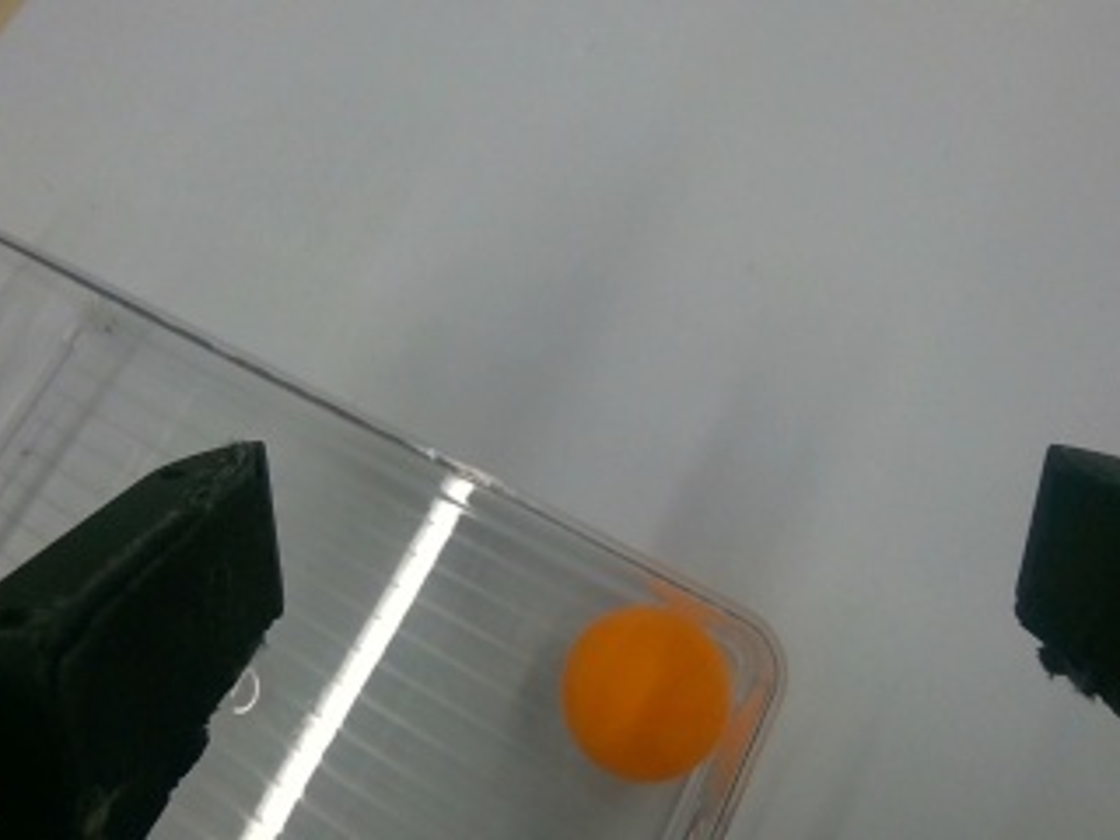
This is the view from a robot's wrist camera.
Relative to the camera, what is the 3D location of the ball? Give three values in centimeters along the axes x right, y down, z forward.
(1.4, 6.1, 17.0)
